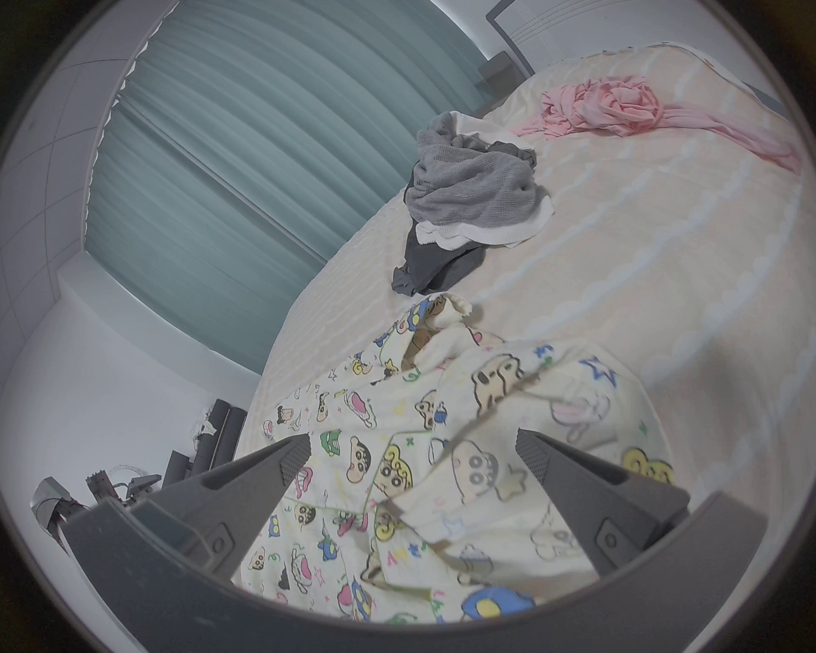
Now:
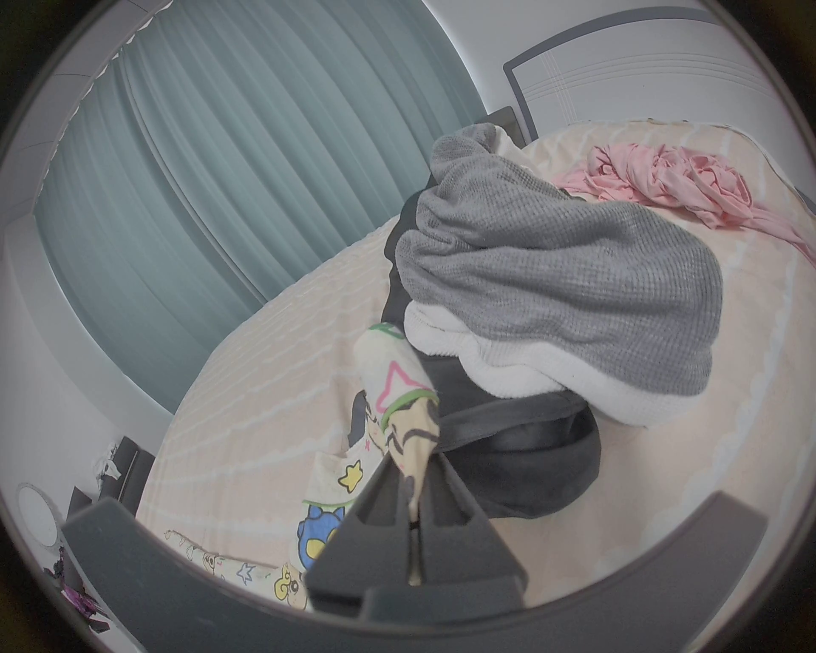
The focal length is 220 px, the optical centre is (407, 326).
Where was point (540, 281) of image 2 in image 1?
[448, 198]
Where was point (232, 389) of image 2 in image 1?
[319, 313]
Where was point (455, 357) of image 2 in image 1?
[436, 242]
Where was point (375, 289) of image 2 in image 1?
[405, 226]
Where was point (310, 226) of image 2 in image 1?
[351, 192]
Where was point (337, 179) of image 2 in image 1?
[364, 147]
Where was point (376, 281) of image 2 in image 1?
[405, 221]
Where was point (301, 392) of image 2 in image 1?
[368, 288]
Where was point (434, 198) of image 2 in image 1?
[418, 169]
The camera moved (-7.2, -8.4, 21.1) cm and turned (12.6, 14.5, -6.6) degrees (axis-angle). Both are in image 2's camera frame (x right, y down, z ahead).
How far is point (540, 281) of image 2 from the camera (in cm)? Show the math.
In image 1: (448, 198)
Lens distortion: too large to triangulate
Depth by eye: about 10.4 cm
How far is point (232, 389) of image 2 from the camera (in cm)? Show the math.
In image 1: (319, 313)
Lens distortion: too large to triangulate
Depth by eye: about 40.5 cm
